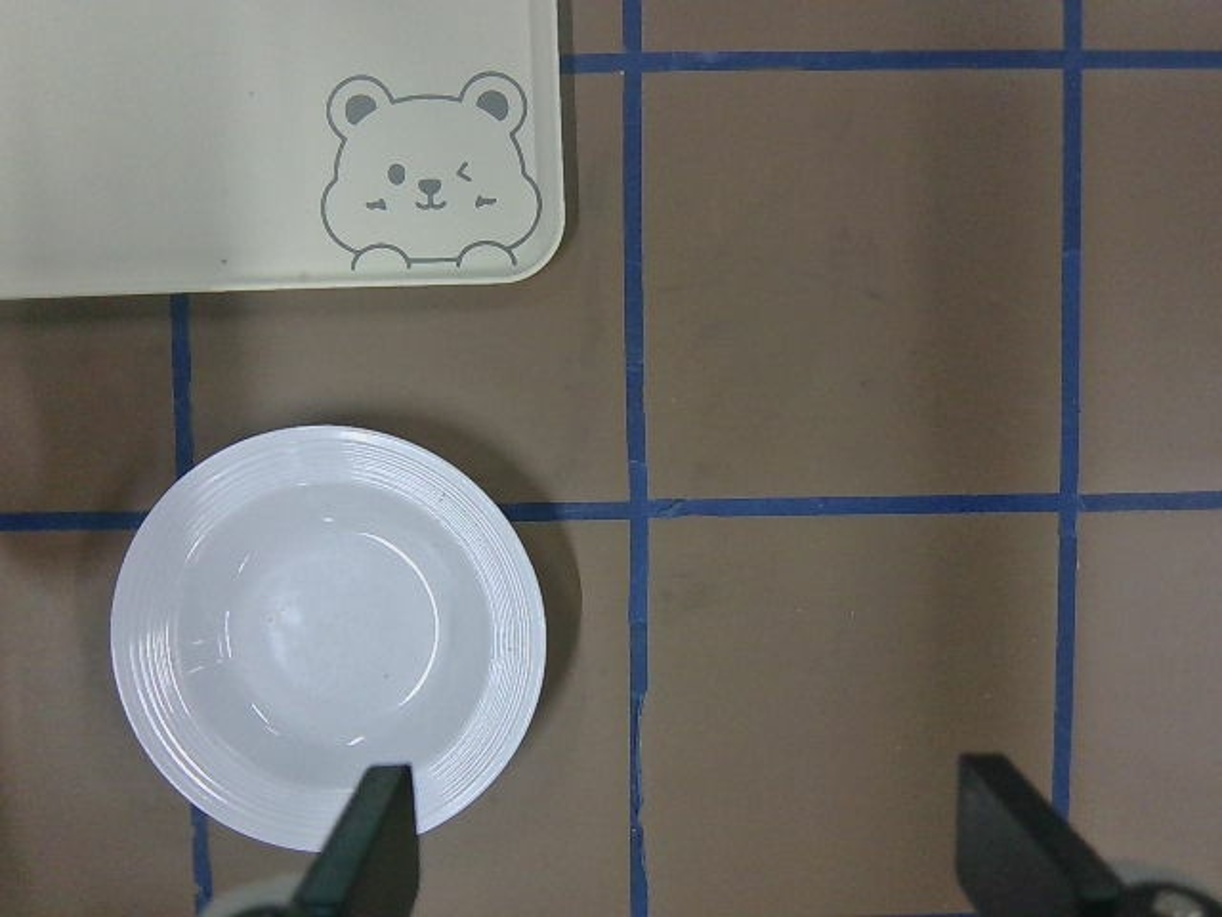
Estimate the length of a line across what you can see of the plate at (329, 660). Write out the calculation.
Actual span ≈ 22.6 cm
Edges: (113, 673), (542, 597)
Span in pixels = √((542 - 113)² + (673 - 597)²) = 436 px
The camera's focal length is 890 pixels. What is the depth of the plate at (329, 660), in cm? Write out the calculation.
Depth = focal length × actual span / span in pixels = 890 × 22.6 / 436 = 46.1 cm
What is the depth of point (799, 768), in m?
0.499
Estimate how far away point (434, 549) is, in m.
0.472
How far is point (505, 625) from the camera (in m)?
0.466
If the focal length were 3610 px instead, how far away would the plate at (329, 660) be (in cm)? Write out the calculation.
Depth = focal length × actual span / span in pixels = 3610 × 22.6 / 436 = 187.1 cm
